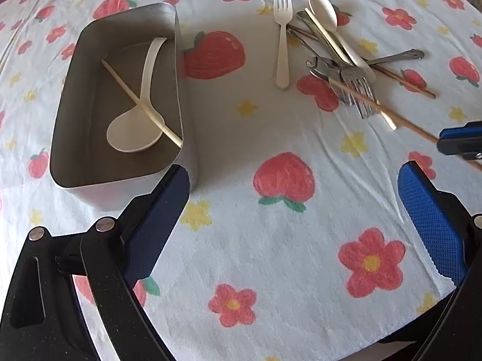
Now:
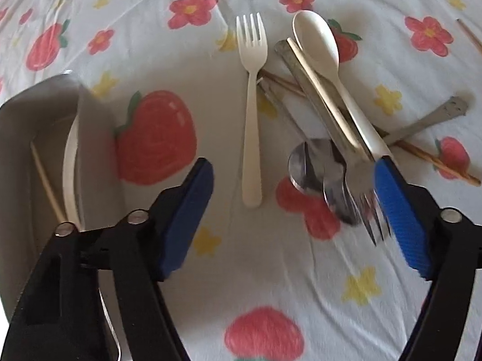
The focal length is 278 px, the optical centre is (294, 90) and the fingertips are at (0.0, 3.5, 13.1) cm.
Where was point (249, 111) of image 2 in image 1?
[281, 42]
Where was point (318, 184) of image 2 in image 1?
[326, 78]
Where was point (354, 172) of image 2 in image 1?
[348, 71]
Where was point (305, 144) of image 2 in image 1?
[316, 58]
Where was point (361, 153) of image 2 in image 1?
[350, 65]
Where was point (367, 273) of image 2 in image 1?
[358, 135]
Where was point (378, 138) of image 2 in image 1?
[361, 59]
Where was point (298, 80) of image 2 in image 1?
[312, 30]
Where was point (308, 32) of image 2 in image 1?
[318, 7]
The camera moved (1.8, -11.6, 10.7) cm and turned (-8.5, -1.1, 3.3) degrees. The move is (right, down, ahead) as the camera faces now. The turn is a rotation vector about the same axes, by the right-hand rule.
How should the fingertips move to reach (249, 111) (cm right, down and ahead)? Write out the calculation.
Match in image 1: (281, 42)
Lens distortion: small
Without the rotation = (281, 42) rotated by (8.5, 1.1, -3.3) degrees = (282, -1)
Shift in y = -1 - 111 = -112 px
Pixels from centre = -1 - 90 = -91 px
Depth = (focal length * move down - pixels from centre * move ahead) / shift = (278 * (-11.6) - (-91) * 10.7) / (-112) = (-3224.8 - (-973.7)) / (-112) = -2251.1 / (-112) = 20.1 cm
Right of the camera = (x - centre x) * depth / focal length = (249 - 294) * 20.1 / 278 = -3.3 cm
Down from the camera = (y - centre y) * depth / focal length = (111 - 90) * 20.1 / 278 = 1.5 cm
From the fingertips = (right, down, depth) - fingertips = (-3.3, 1.5, 20.1) - (0.0, 3.5, 13.1) = (-3.3, -2.0, 7.0) cm
If I closed now, would that point be between the fingertips? no
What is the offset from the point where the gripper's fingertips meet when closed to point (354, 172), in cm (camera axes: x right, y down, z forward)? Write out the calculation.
Match in image 1: (348, 71)
Lens distortion: small
Without the rotation = (348, 71) rotated by (8.5, 1.1, -3.3) degrees = (352, 25)
Shift in y = 25 - 172 = -147 px
Pixels from centre = 25 - 90 = -65 px
Depth = (focal length * move down - pixels from centre * move ahead) / shift = (278 * (-11.6) - (-65) * 10.7) / (-147) = (-3224.8 - (-695.5)) / (-147) = -2529.3 / (-147) = 17.2 cm
Right of the camera ≈ 3.9 cm
Down from the camera ≈ 5.4 cm
From the fingertips = (right, down, depth) - fingertips = (3.9, 5.4, 17.2) - (0.0, 3.5, 13.1) = (3.9, 1.9, 4.1) cm
If I closed now, would that point be between the fingertips? no
